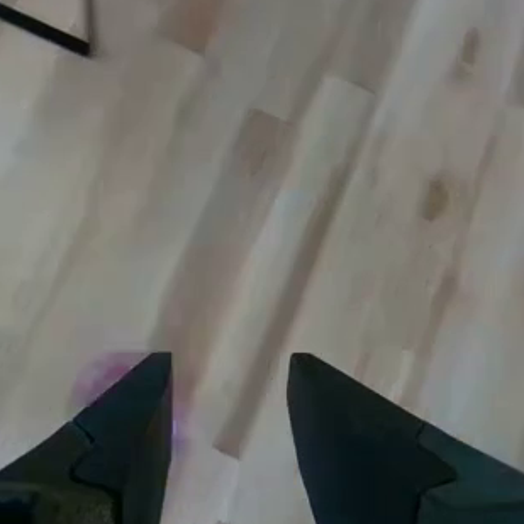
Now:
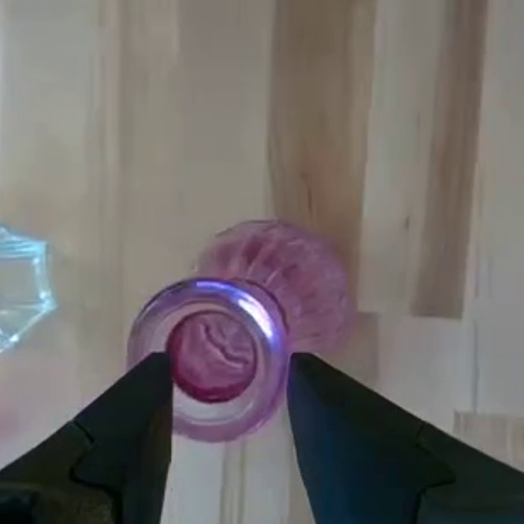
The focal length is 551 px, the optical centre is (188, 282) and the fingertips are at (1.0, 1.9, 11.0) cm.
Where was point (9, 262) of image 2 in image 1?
out of view
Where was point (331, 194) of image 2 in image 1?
[187, 355]
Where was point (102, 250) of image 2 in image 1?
[21, 326]
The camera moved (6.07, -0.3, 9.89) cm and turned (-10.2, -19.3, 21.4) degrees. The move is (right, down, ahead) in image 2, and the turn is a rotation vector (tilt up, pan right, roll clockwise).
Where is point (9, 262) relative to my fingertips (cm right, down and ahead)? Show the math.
Same point in image 1: out of view, so can't triangulate
Estimated depth: about 28.0 cm
Right of the camera = (x - centre x) * depth / focal length = (9 - 188) * 28.0 / 551 = -9.1 cm
Down from the camera = (y - centre y) * depth / focal length = (262 - 282) * 28.0 / 551 = -1.0 cm
From the fingertips = (right, down, depth) - fingertips = (-9.1, -1.0, 28.0) - (1.0, 1.9, 11.0) = (-10.1, -2.9, 17.0) cm
Is that point where the fingertips would close? no
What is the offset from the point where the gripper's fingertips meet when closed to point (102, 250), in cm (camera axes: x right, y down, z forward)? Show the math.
Same point in image 1: (21, 326)
Lens distortion: small
Corrected for the turn = (21, 326) rotated by (10.2, 19.3, -21.4) degrees = (216, 251)
Disparity in x = 216 - 102 = 114 px
Pixels from centre = 216 - 188 = 28 px
Depth = (focal length * move right - pixels from centre * move ahead) / disparity = (551 * 6.07 - 28 * 9.89) / 114 = (3344.57 - 276.92) / 114 = 3067.65 / 114 = 26.9 cm
Right of the camera = (x - centre x) * depth / focal length = (102 - 188) * 26.9 / 551 = -4.2 cm
Down from the camera = (y - centre y) * depth / focal length = (250 - 282) * 26.9 / 551 = -1.6 cm
From the fingertips = (right, down, depth) - fingertips = (-4.2, -1.6, 26.9) - (1.0, 1.9, 11.0) = (-5.2, -3.5, 15.9) cm
Is that point where the fingertips would close? no
